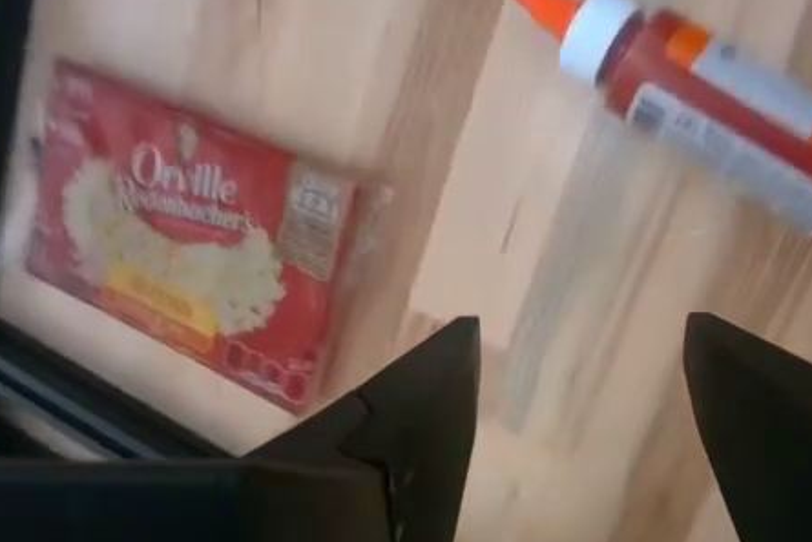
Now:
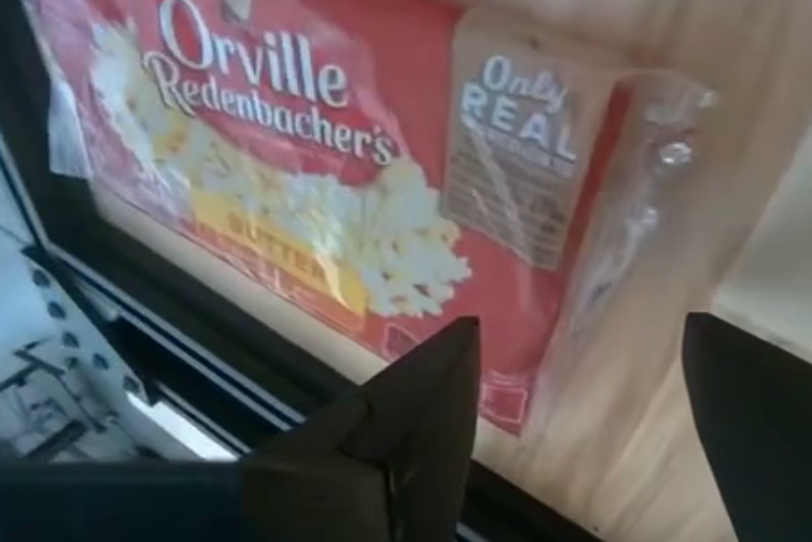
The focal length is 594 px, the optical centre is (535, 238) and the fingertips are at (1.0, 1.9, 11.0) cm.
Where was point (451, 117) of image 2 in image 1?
[286, 205]
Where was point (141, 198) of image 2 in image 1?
[65, 275]
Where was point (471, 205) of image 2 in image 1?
[290, 250]
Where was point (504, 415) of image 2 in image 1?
[294, 397]
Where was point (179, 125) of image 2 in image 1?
[120, 219]
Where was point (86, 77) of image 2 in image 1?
[59, 192]
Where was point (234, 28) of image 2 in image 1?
[179, 162]
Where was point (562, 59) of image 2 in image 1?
[336, 176]
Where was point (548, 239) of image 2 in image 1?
[326, 264]
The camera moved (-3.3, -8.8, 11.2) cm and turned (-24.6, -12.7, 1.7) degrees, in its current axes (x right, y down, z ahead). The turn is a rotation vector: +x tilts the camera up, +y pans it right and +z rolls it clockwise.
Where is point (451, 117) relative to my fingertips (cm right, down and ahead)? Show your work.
In image 1: (286, 205)
Lens distortion: small
Corrected for the turn = (286, 205) rotated by (24.6, 12.7, -1.7) degrees = (407, -57)
Disparity in y = -57 - 117 = -174 px
Pixels from centre = -57 - 238 = -295 px
Depth = (focal length * move down - pixels from centre * move ahead) / disparity = (594 * (-8.8) - (-295) * 11.2) / (-174) = (-5227.2 - (-3304)) / (-174) = -1923.2 / (-174) = 11.1 cm
Right of the camera = (x - centre x) * depth / focal length = (451 - 535) * 11.1 / 594 = -1.6 cm
Down from the camera = (y - centre y) * depth / focal length = (117 - 238) * 11.1 / 594 = -2.3 cm
From the fingertips = (right, down, depth) - fingertips = (-1.6, -2.3, 11.1) - (1.0, 1.9, 11.0) = (-2.6, -4.2, 0.1) cm
Would closing now pinch that exact spot? no
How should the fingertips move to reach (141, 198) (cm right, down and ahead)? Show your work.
In image 1: (65, 275)
Lens distortion: small
Corrected for the turn = (65, 275) rotated by (24.6, 12.7, -1.7) degrees = (228, 33)
Disparity in y = 33 - 198 = -165 px
Pixels from centre = 33 - 238 = -205 px
Depth = (focal length * move down - pixels from centre * move ahead) / disparity = (594 * (-8.8) - (-205) * 11.2) / (-165) = (-5227.2 - (-2296)) / (-165) = -2931.2 / (-165) = 17.8 cm
Right of the camera ~ -12.0 cm
Down from the camera ~ -1.2 cm
From the fingertips = (right, down, depth) - fingertips = (-12.0, -1.2, 17.8) - (1.0, 1.9, 11.0) = (-13.0, -3.1, 6.8) cm
Would closing now pinch that exact spot? no
